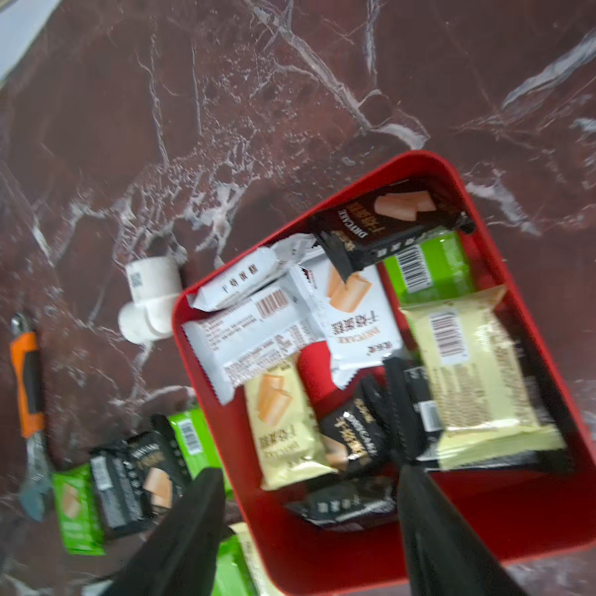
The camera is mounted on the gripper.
<question>Q: in the gripper frame, how should the end effector translate to align with the storage box at (563,520)? Reply in plain English.</question>
<answer>It needs 4.8 inches to the right and 2.9 inches down.</answer>
<question>if the hand moves 2 inches straight ahead, does it still fall short of the storage box at (563,520)</question>
<answer>no</answer>
